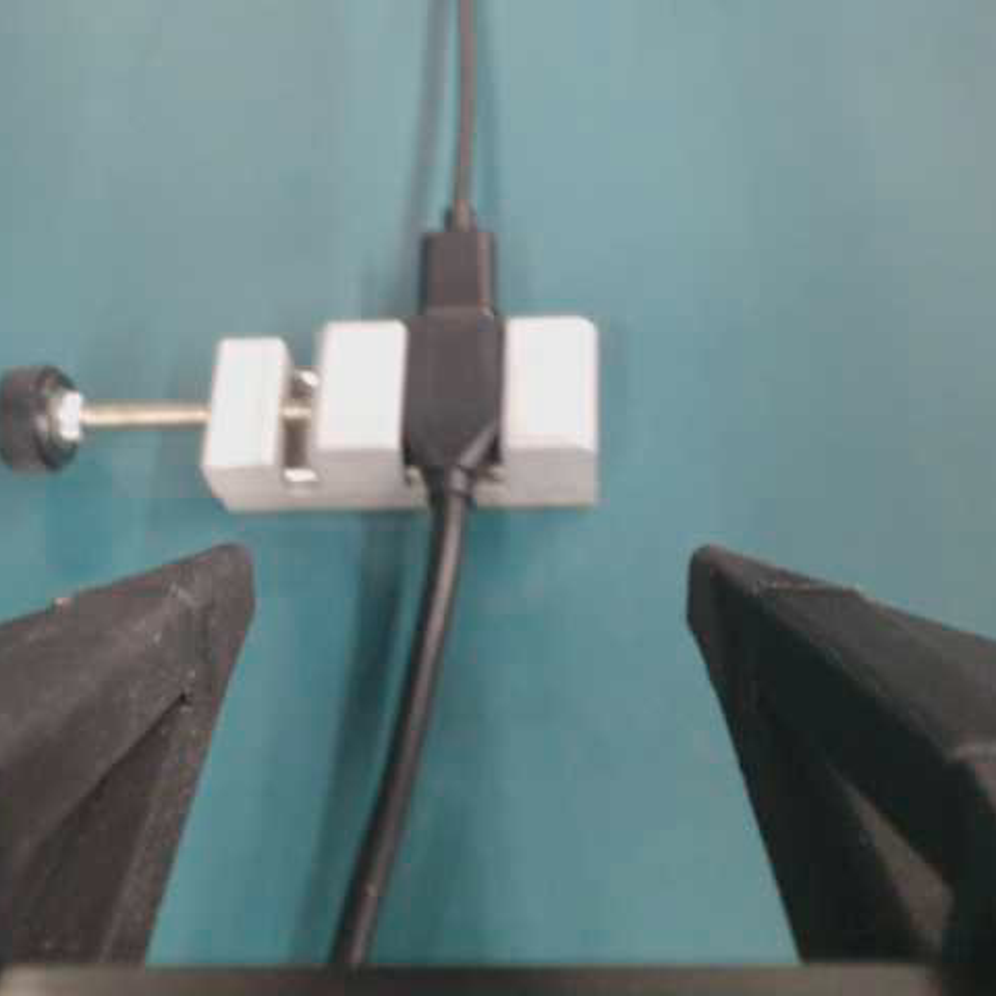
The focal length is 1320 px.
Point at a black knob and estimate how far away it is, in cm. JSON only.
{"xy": [32, 447], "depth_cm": 22.7}
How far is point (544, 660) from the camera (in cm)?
22.3
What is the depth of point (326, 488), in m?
0.225
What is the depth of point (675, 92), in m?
0.276
